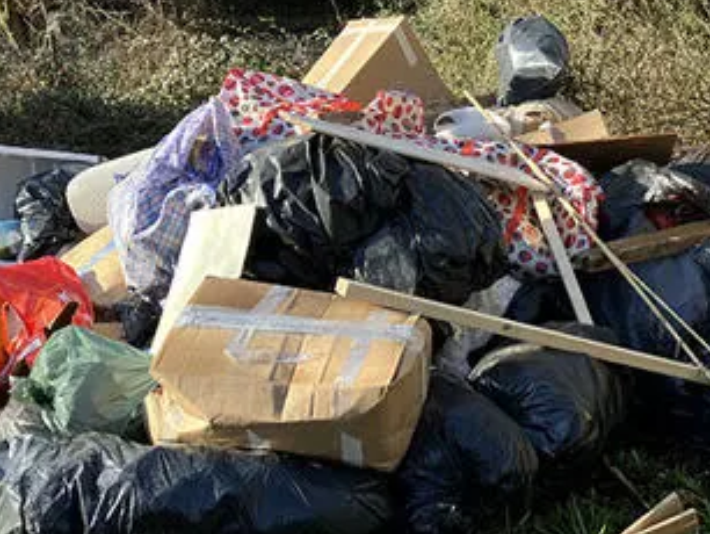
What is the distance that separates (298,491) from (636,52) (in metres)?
3.09

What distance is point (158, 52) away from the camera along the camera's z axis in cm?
737

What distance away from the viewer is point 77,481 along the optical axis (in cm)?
286

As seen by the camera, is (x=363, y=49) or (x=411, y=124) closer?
(x=411, y=124)

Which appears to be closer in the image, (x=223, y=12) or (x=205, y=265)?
(x=205, y=265)

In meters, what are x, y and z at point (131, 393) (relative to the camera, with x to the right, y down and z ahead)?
(-0.67, 0.38, 3.29)

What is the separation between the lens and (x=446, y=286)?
335cm

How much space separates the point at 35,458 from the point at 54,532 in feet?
0.85

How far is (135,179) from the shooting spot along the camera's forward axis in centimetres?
401

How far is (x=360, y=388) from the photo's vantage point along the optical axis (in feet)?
9.08

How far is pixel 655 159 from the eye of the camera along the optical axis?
4.28 metres

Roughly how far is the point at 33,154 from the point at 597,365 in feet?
10.0

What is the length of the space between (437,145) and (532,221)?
41cm

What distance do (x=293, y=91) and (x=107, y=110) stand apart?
2790 mm

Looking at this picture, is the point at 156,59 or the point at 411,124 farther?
the point at 156,59

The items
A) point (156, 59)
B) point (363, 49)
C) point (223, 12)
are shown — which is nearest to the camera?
point (363, 49)

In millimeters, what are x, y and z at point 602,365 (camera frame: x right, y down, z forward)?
(743, 297, 3299)

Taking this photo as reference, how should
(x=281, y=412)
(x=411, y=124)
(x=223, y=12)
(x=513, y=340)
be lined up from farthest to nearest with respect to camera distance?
1. (x=223, y=12)
2. (x=411, y=124)
3. (x=513, y=340)
4. (x=281, y=412)

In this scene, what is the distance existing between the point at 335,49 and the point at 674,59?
5.14 ft

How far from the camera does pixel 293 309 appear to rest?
3.09m

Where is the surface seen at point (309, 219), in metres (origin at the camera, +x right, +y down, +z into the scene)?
(-0.14, -0.14, 3.38)

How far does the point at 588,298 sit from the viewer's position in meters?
3.72

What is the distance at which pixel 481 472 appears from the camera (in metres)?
2.98
